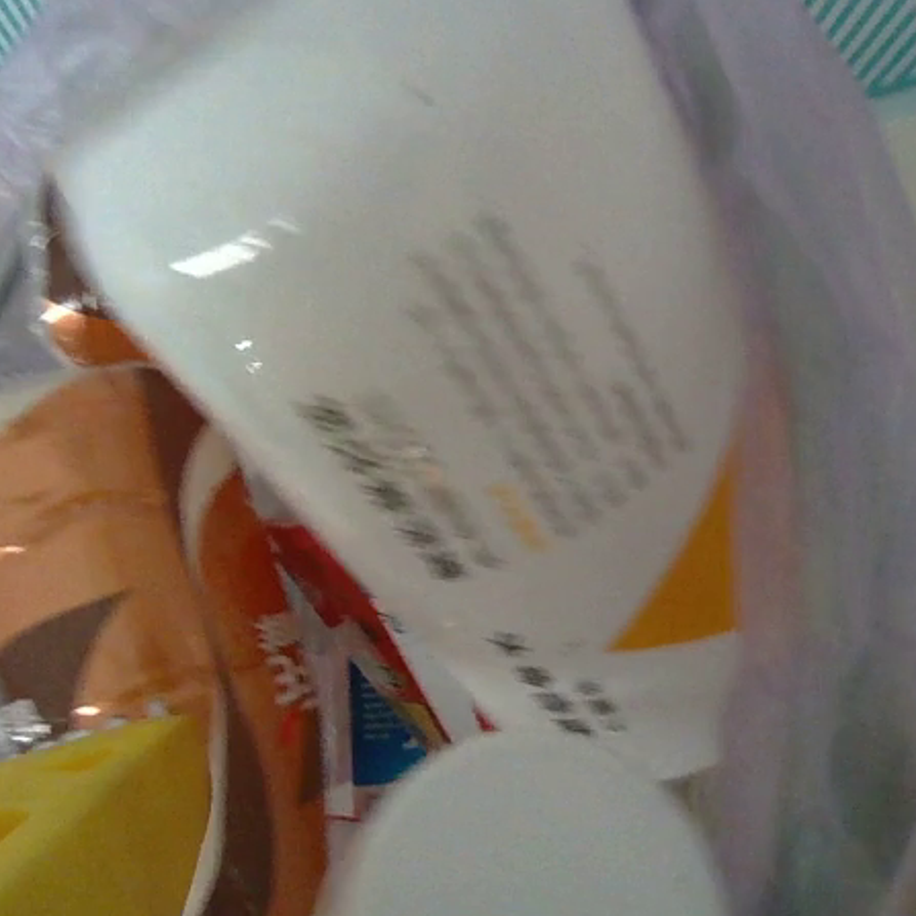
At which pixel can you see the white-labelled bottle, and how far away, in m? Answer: [402, 306], 0.074 metres
